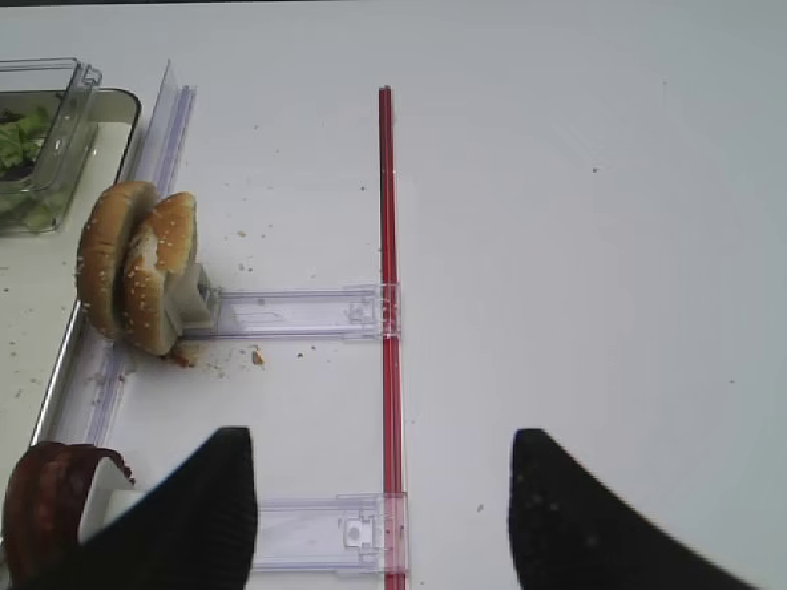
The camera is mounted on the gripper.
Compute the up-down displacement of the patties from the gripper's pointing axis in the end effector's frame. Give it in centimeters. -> down 10.9
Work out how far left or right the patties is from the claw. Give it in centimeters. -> left 14.0
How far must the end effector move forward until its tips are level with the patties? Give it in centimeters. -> 12.4
